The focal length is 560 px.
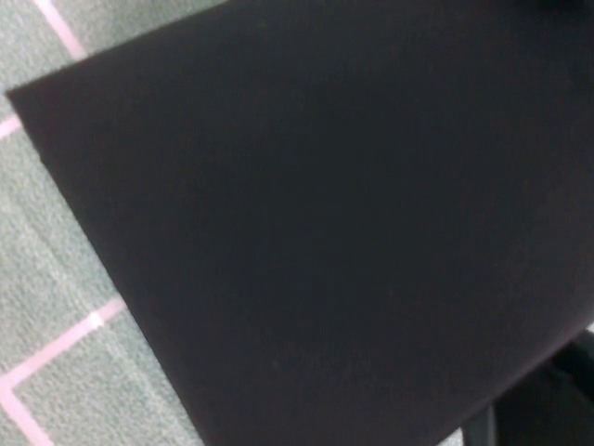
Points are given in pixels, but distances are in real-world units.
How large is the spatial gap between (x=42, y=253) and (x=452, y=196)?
79 millimetres

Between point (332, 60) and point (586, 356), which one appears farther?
point (332, 60)

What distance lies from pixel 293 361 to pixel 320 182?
3.4cm

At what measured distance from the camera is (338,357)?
0.331 feet

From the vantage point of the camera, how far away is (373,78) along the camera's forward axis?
4.54 inches

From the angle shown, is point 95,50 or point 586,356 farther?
point 95,50

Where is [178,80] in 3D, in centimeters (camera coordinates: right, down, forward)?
(-2.3, -3.0, 11.1)

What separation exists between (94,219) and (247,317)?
0.034 meters

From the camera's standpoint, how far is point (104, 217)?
0.104m

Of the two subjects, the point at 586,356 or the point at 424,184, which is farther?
the point at 424,184

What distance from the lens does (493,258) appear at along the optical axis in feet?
0.354

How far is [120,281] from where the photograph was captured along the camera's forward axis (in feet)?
0.340

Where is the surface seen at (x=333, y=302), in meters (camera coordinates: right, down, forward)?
(0.007, 0.013, 0.103)

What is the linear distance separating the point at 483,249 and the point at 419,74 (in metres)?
0.038

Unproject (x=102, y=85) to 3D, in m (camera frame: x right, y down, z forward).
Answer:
(-0.037, -0.028, 0.109)

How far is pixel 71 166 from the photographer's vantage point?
0.105 m

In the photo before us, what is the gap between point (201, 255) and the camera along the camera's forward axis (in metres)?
0.103

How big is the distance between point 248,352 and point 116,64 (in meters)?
0.061

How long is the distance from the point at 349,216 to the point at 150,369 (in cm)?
4.8

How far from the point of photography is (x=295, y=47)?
0.378ft

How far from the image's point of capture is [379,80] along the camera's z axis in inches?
4.54
